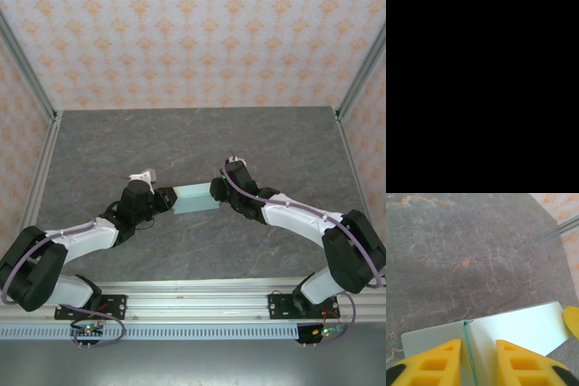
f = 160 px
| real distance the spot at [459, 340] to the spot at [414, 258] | 136 mm |
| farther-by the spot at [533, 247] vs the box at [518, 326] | 334 mm |
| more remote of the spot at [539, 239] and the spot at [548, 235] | the spot at [548, 235] |
